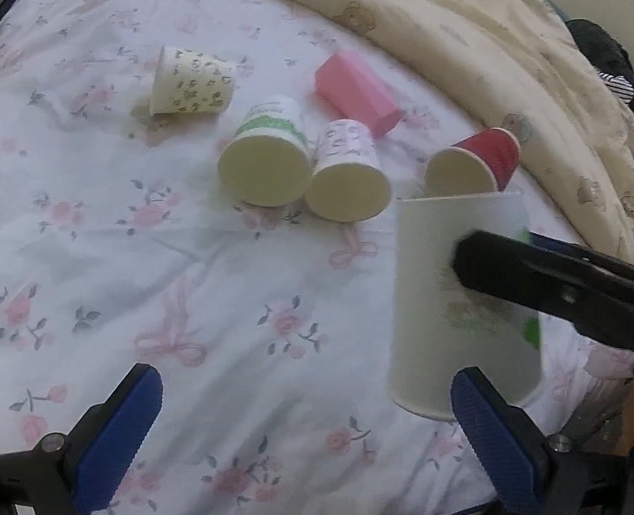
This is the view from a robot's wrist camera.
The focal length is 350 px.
Operator: Need depth of the surface at <388, 311> from the camera. In inches, please.
Robot: About 11.0 inches from the camera.
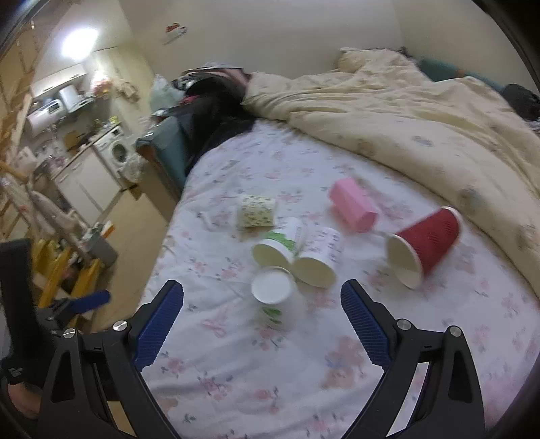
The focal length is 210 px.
Operator: Need depth of the surface at <309, 265> from the camera. In inches, please.
Robot: About 10.9 inches from the camera.
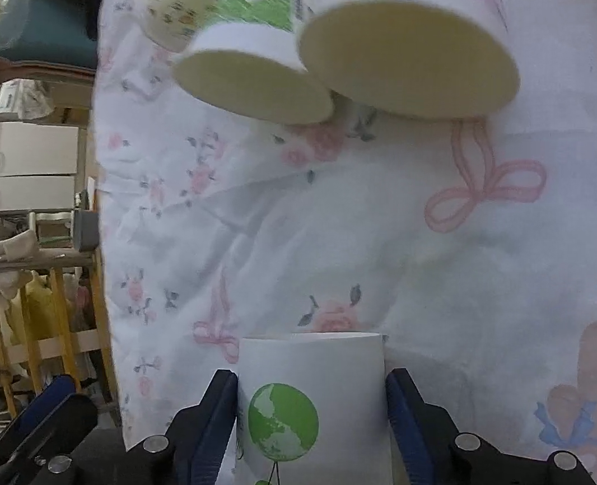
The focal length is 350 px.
Operator: Need depth of the surface at <79, 399> from the camera. In inches, please.
Robot: About 4.6 inches from the camera.
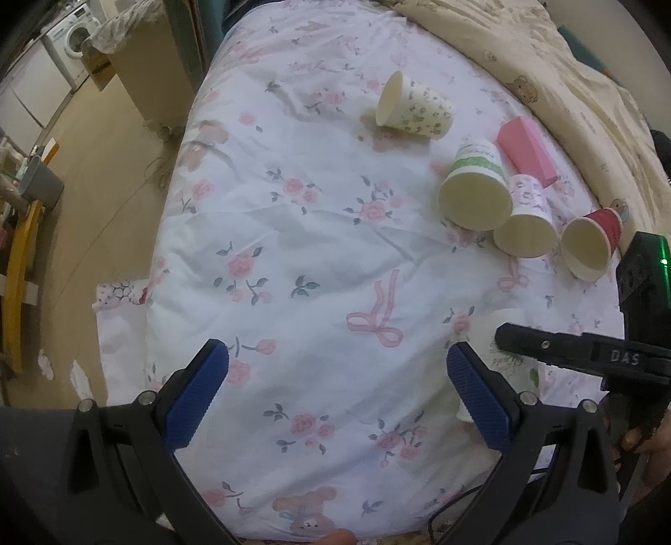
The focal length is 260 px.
Operator: Need depth of the surface at <182, 403> from the camera. In inches, please.
Robot: About 2.6 inches from the camera.
